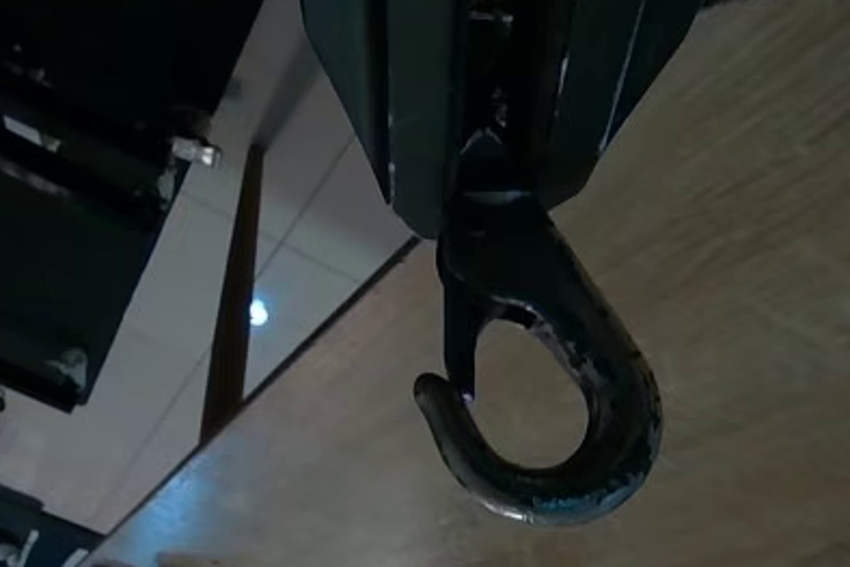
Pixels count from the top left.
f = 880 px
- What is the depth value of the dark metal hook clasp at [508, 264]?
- The dark metal hook clasp at [508, 264] sits about 3.4 inches away.
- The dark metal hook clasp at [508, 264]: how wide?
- About 0.9 inches.
